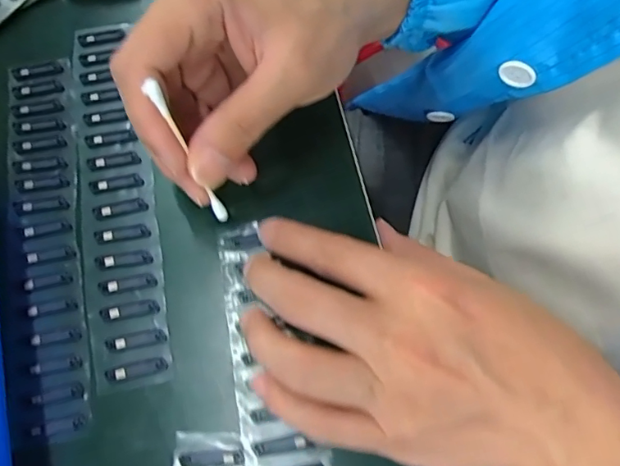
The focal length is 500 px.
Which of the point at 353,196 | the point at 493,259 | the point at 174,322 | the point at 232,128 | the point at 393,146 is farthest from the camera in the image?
the point at 393,146

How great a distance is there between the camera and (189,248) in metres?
0.25

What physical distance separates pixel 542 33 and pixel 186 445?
10.27 inches

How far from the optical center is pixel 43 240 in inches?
9.86

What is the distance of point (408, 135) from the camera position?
18.27 inches

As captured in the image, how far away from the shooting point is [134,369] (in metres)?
0.23

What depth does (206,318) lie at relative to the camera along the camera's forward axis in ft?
0.78

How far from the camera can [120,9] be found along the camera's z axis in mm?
303

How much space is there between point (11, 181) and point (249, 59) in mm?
143

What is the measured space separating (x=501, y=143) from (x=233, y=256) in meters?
0.22

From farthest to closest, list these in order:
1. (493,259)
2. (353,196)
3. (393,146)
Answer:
(393,146)
(493,259)
(353,196)

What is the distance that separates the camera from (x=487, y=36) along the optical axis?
28.2 centimetres

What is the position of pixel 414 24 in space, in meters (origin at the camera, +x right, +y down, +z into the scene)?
(0.058, -0.115, 0.278)

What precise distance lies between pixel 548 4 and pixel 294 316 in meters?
0.19

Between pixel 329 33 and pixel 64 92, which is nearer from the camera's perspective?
pixel 329 33

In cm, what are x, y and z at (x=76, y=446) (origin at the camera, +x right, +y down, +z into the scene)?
(-10.2, 9.3, 22.1)

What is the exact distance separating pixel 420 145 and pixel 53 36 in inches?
11.77

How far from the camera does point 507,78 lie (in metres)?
0.29

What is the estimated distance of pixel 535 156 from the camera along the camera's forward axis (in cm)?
29.7

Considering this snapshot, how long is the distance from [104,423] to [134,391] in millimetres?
18

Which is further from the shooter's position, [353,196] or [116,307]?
[353,196]

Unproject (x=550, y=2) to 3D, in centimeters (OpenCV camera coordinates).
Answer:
(11.5, -11.0, 24.1)

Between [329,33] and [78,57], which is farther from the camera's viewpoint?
[78,57]
